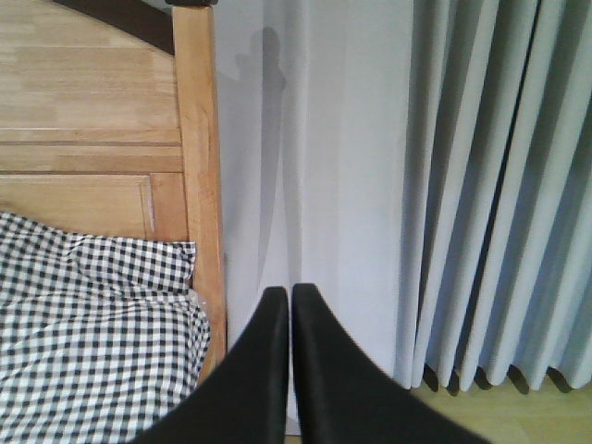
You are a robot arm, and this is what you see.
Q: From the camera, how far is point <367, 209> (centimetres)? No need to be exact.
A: About 100 cm.
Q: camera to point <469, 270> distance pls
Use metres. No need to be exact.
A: It's roughly 1.18 m from the lens.
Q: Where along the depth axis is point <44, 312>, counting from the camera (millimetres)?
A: About 749 mm.
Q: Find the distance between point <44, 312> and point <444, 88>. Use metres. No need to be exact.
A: 0.91 m
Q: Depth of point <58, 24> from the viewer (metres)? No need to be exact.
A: 0.77 m, roughly.
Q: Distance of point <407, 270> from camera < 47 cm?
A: no
